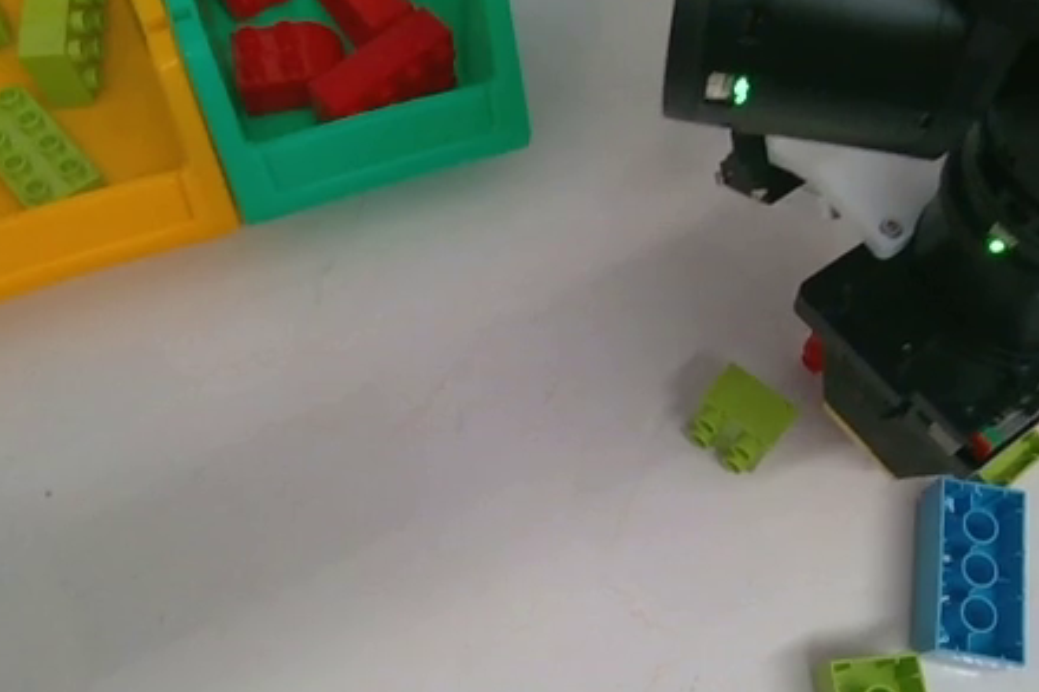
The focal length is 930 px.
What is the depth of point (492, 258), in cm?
39.1
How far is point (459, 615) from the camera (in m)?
0.338
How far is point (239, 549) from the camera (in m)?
0.344
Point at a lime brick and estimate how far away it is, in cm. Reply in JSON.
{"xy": [62, 24], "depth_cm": 38.2}
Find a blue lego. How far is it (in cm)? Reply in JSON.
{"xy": [969, 525], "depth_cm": 34.3}
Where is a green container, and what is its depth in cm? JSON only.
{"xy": [289, 164], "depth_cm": 35.5}
